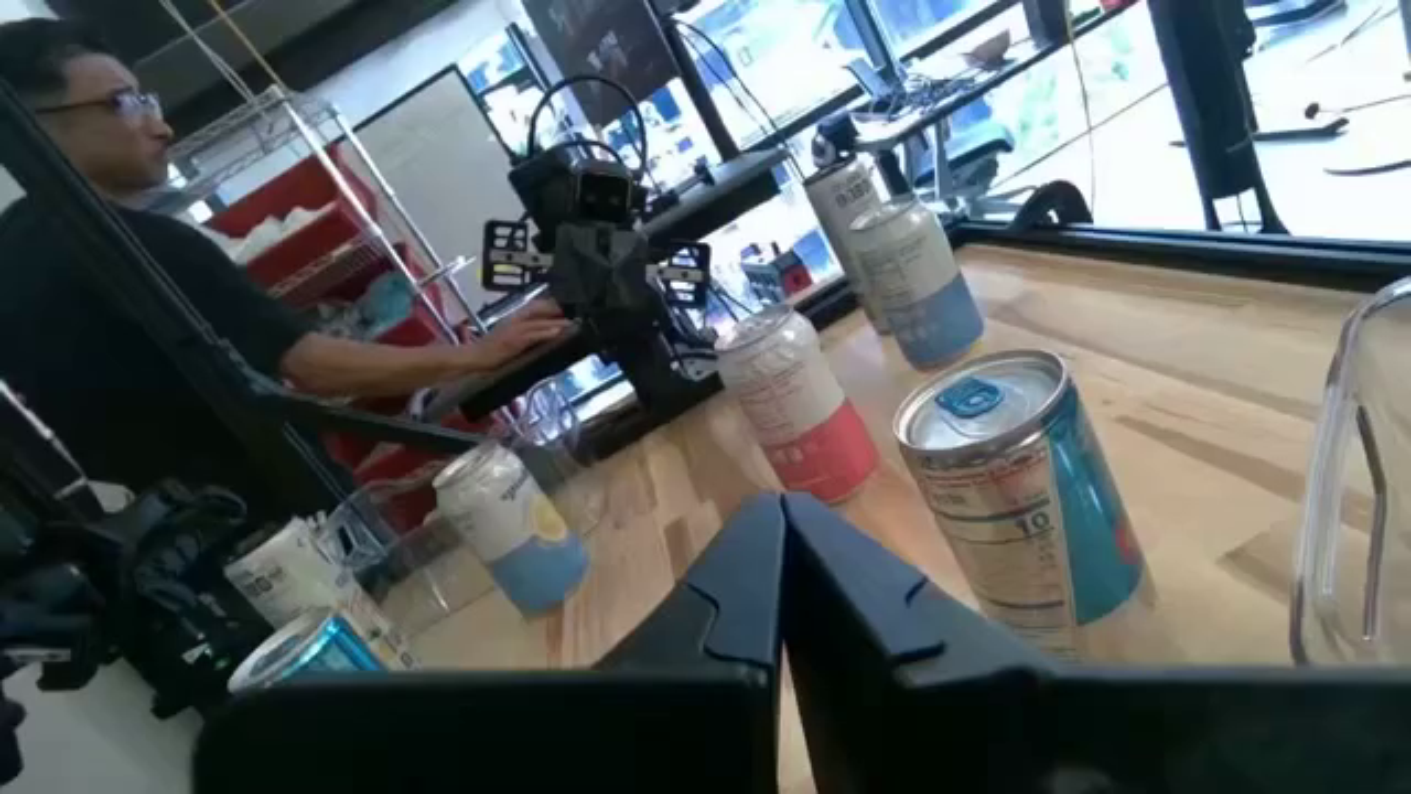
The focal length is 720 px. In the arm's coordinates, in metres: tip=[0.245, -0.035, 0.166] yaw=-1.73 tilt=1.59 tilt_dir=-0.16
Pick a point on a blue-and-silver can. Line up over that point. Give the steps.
Blue-and-silver can: pixel (918, 287)
Going straight down, the gripper lands: below the picture
Error right in the picture: about 0.094 m
Error up in the picture: about 0.422 m
Picture right, in the arm's axes = (cos(yaw), sin(yaw)) = (cos(-1.73), sin(-1.73)) = (-0.159, -0.987)
Picture up, in the arm's axes = (-sin(yaw), cos(yaw)) = (0.987, -0.159)
Move = error right * picture right + error up * picture up = 0.094 * (-0.159, -0.987) + 0.422 * (0.987, -0.159) = (0.402, -0.160) m
Target = tip + move = (0.245, -0.035) + (0.402, -0.160) = (0.647, -0.195) m
Length of the move = sqrt(0.402^2 + (-0.160)^2) = 0.433 m
Lined up before the move (within 0.02 m)? 0.433 >= 0.02, so no
